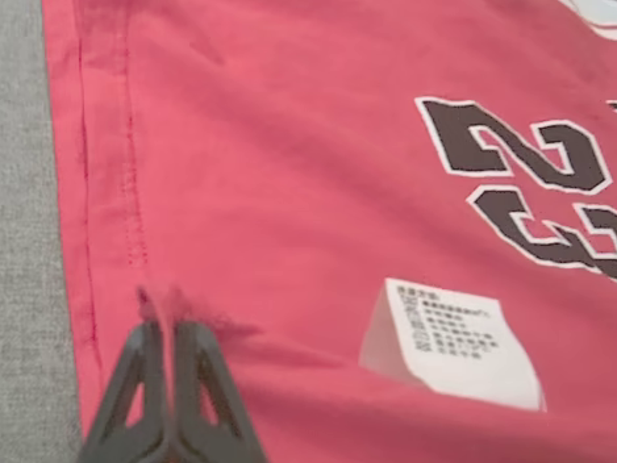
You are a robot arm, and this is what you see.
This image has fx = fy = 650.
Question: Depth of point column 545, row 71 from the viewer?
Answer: about 13.1 inches

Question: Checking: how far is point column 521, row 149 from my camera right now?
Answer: about 11.4 inches

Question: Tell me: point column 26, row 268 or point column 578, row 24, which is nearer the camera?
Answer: point column 26, row 268

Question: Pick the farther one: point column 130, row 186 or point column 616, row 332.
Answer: point column 616, row 332

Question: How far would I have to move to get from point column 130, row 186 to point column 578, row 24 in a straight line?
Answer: about 11.1 inches

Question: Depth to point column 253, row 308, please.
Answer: about 7.2 inches

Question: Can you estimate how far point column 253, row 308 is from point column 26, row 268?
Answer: about 2.6 inches

